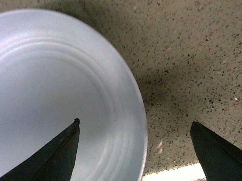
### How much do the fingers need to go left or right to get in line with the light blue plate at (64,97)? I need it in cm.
6.5 centimeters to the left.

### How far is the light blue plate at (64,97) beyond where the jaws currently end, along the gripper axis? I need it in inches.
Around 2.1 inches.

